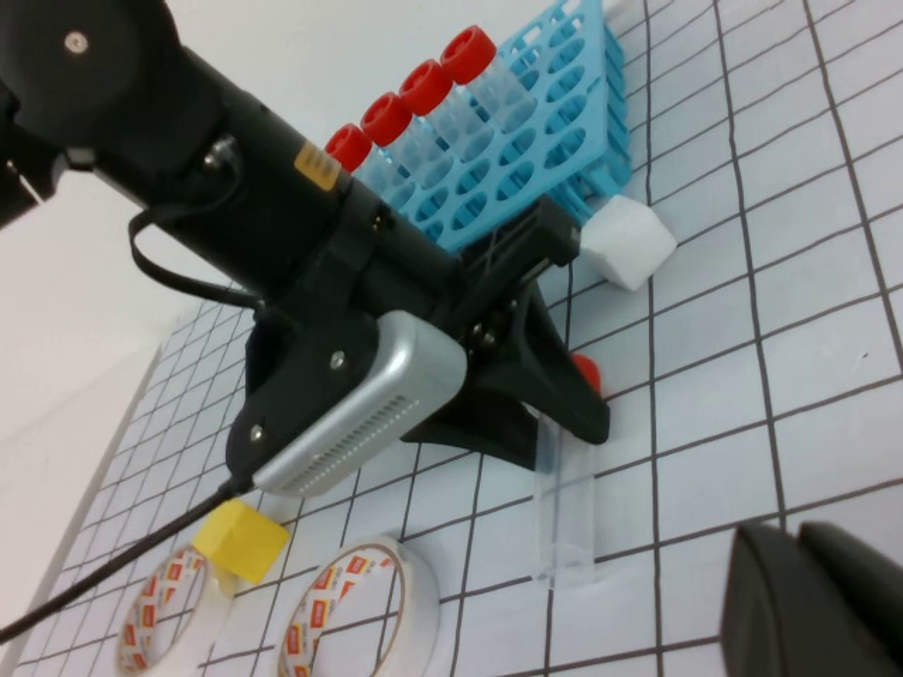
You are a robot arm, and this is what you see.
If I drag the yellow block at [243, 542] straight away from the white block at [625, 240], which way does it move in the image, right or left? left
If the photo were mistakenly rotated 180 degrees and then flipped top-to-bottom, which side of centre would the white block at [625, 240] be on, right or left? left
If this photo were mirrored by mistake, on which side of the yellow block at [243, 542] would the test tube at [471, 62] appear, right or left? left
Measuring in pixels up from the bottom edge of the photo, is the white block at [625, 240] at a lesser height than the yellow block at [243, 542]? no
